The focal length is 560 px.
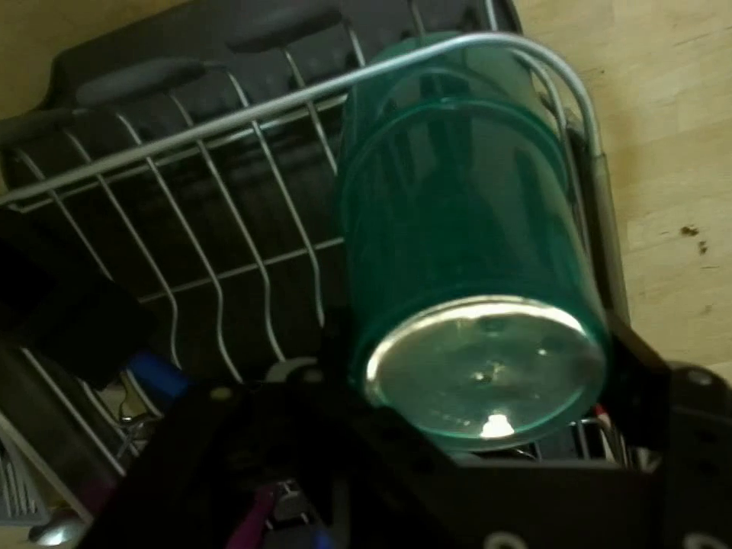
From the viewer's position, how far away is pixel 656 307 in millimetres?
388

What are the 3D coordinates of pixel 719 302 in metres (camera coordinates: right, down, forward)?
(0.241, 0.019, 0.383)

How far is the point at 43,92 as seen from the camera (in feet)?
1.075

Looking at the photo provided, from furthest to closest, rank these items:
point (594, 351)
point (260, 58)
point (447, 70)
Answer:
point (260, 58), point (447, 70), point (594, 351)

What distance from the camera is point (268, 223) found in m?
0.318

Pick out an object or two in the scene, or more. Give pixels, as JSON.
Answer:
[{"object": "rack wires", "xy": [123, 162]}]

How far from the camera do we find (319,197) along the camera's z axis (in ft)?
1.011

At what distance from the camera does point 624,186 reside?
13.60 inches

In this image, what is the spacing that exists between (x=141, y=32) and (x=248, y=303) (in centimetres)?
15.8

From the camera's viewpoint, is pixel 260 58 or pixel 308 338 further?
pixel 308 338

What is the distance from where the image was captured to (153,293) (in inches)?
13.38

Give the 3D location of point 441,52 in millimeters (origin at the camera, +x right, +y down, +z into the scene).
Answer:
(25, -73, 184)

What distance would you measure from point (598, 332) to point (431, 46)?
10.7cm

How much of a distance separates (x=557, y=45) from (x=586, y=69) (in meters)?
0.022

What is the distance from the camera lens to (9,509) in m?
0.467

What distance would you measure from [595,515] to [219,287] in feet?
0.921

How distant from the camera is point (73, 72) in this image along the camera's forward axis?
11.88 inches

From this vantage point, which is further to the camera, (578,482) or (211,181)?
(211,181)
